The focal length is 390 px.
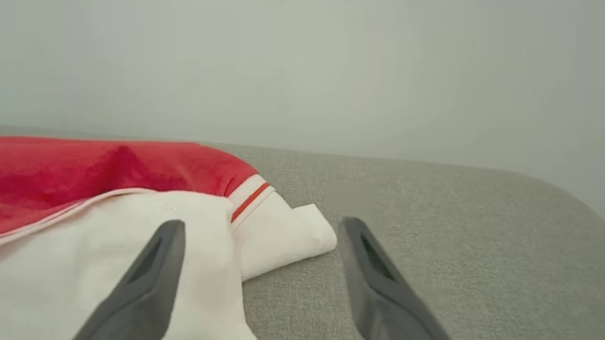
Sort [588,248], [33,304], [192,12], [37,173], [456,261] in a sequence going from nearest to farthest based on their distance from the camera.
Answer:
[33,304]
[37,173]
[456,261]
[588,248]
[192,12]

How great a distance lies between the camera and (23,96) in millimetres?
487

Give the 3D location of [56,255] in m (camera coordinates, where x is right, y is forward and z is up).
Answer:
(-0.093, 0.136, -0.033)

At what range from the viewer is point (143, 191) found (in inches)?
7.16

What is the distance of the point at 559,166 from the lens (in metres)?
0.551

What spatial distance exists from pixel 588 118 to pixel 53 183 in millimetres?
601

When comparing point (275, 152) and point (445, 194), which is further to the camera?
point (275, 152)

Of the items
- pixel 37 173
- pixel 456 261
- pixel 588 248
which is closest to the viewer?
pixel 37 173

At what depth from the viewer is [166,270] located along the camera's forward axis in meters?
0.086

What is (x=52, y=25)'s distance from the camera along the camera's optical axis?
0.444 metres

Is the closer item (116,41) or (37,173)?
(37,173)

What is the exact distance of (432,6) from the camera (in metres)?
0.446

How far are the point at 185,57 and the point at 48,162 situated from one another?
0.318 metres

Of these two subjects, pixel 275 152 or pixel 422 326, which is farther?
pixel 275 152

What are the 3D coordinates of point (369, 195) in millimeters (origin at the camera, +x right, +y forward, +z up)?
(56, 324, -22)

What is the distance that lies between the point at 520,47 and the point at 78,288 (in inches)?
20.10

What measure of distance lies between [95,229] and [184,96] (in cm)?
36.8

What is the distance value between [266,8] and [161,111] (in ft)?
0.625

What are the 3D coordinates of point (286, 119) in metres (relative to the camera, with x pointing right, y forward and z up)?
(-0.021, 0.511, 0.067)

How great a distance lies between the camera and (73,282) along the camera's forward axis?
0.136 m

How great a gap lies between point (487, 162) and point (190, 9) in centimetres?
43.4

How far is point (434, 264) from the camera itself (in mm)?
260

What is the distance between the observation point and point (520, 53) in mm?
472
